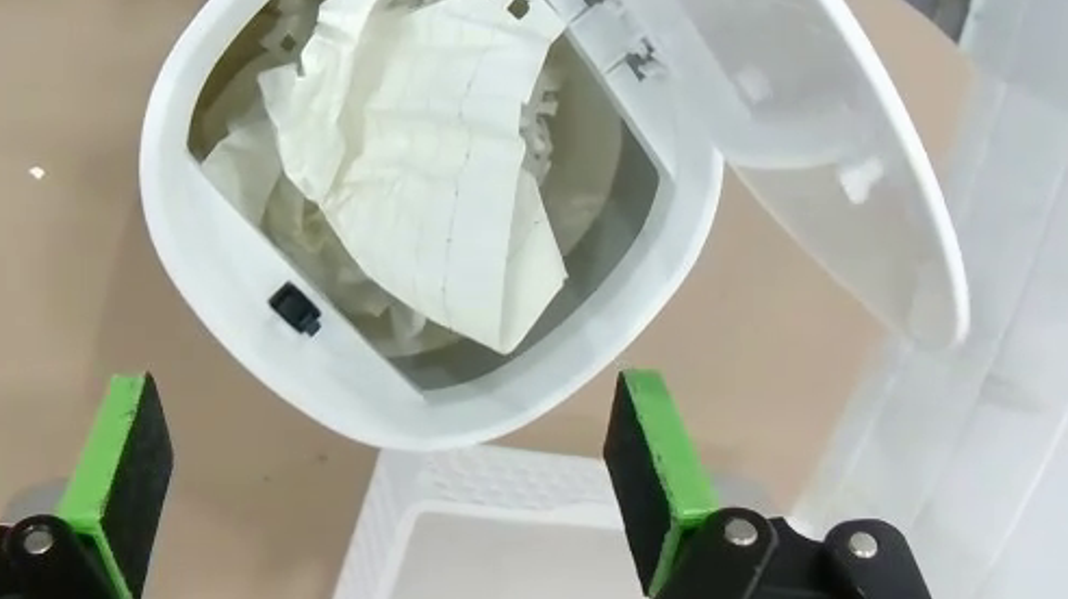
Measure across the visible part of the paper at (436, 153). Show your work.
Physical size ≈ 7.4 cm
Opposite edges: (350, 255), (555, 14)
Apparent size = √((555 − 350)² + (255 − 14)²) = 316 px
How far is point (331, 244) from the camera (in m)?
0.188
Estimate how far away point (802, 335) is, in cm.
39.9
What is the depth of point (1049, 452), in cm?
104.8
